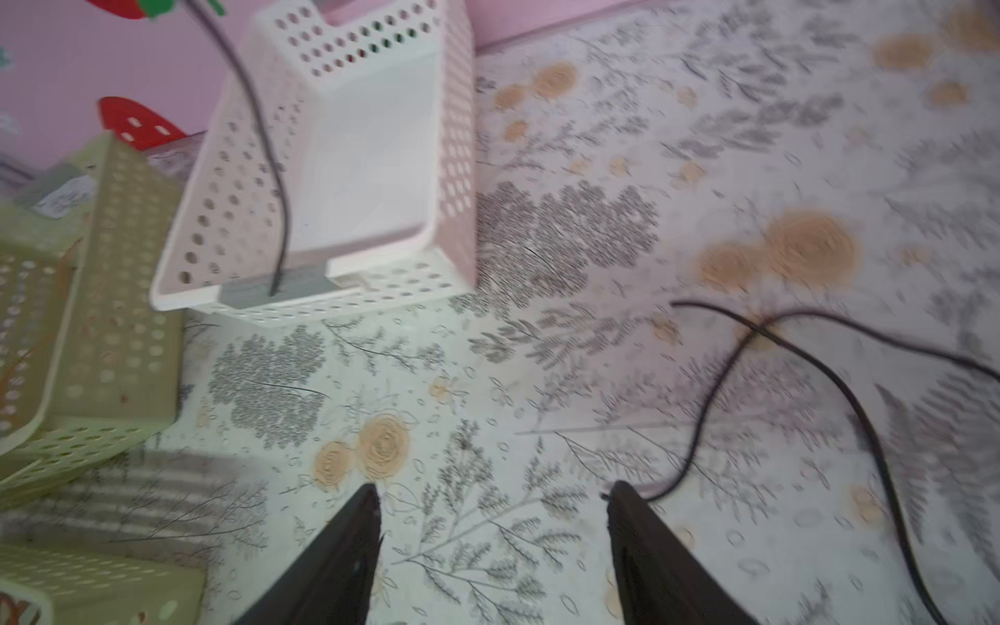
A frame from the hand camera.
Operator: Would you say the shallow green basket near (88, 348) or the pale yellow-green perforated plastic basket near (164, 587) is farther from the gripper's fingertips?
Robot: shallow green basket
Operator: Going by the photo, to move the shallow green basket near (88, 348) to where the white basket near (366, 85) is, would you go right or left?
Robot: right
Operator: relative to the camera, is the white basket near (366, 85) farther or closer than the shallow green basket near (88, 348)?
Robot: farther
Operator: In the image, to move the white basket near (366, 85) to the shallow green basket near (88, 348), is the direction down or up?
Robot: down
